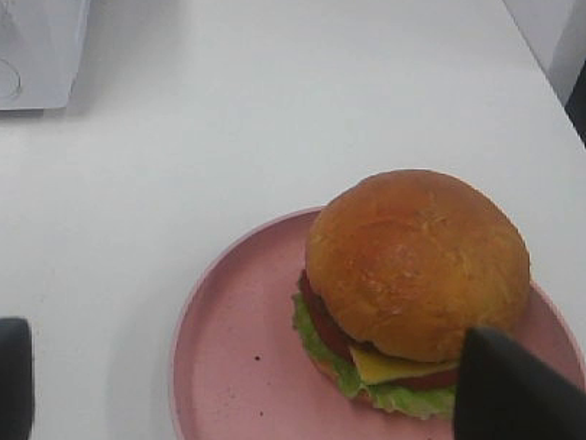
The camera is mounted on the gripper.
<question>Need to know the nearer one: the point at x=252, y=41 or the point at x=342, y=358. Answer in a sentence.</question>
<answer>Checking the point at x=252, y=41 against the point at x=342, y=358, the one with less depth is the point at x=342, y=358.</answer>
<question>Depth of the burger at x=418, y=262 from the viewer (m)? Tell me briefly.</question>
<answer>The burger at x=418, y=262 sits 0.322m from the camera.</answer>
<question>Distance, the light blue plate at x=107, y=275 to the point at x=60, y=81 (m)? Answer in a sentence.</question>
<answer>I don't see the light blue plate anywhere in the frame.</answer>
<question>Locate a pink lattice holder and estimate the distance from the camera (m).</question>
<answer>I can't tell, because I don't see any pink lattice holder.</answer>
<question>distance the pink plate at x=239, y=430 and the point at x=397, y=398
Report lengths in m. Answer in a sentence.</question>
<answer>The point at x=397, y=398 lies at a distance from the pink plate at x=239, y=430 of about 0.078m.</answer>
